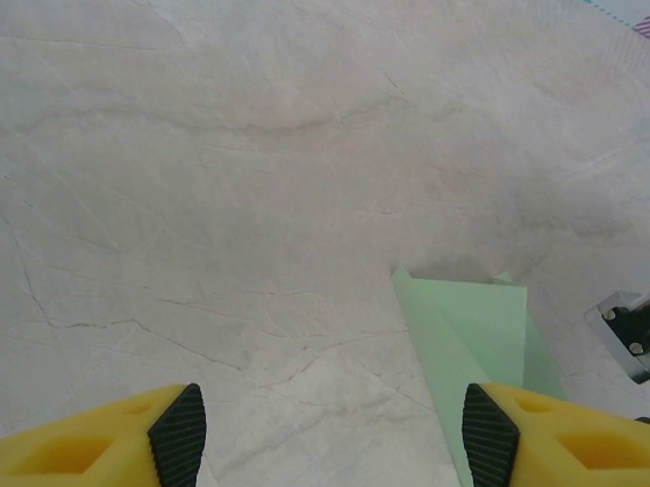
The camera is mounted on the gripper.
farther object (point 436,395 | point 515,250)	point 515,250
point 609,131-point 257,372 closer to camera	point 257,372
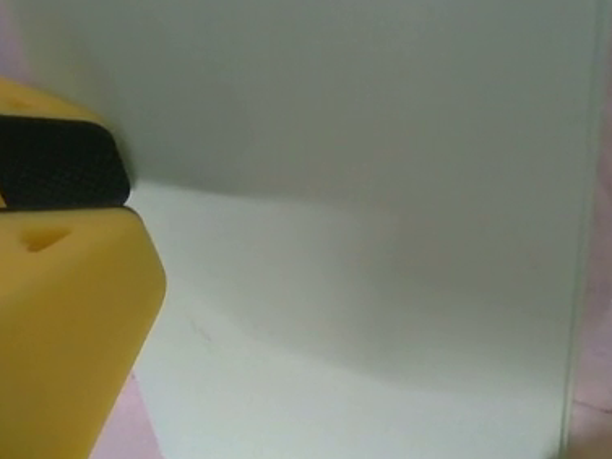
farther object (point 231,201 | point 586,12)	point 231,201
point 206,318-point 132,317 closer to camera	point 132,317
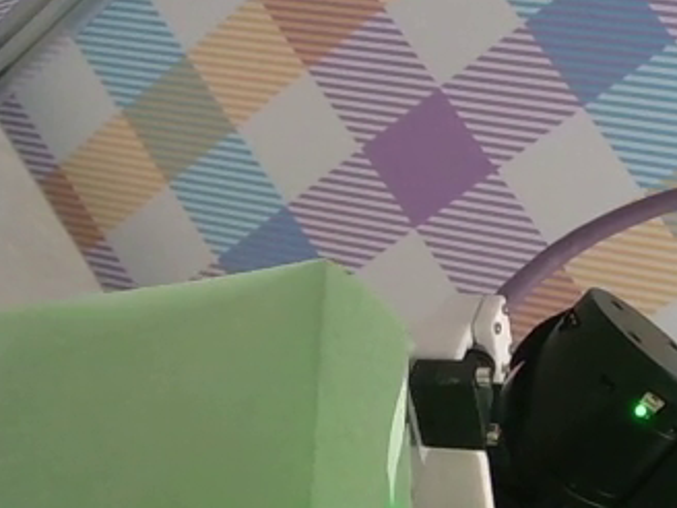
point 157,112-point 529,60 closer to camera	point 529,60
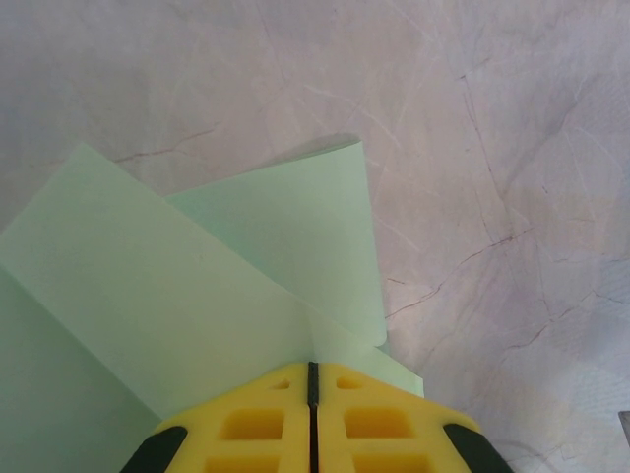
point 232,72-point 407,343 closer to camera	point 232,72
